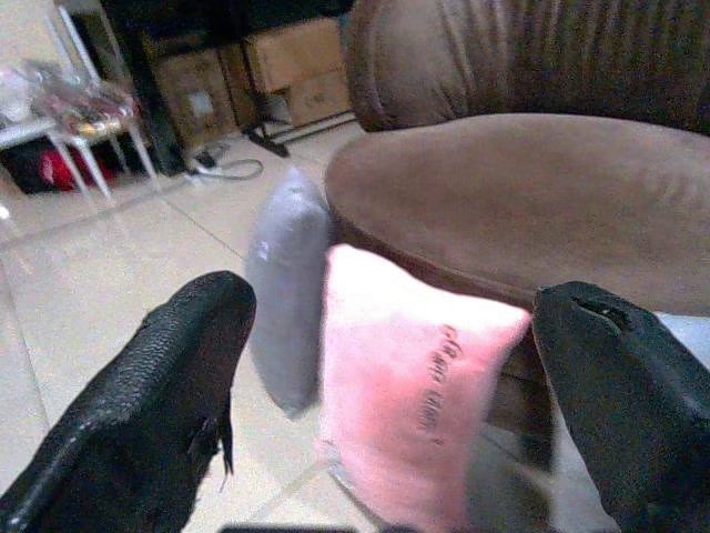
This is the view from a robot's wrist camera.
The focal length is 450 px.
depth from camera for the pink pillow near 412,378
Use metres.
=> 0.510 metres.
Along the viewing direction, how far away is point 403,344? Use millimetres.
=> 514 millimetres.
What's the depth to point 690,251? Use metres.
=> 0.467 metres.
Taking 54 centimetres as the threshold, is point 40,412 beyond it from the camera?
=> Yes.
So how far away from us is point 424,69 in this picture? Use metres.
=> 0.870 metres.
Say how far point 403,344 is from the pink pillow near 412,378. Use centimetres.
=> 3.8 centimetres.
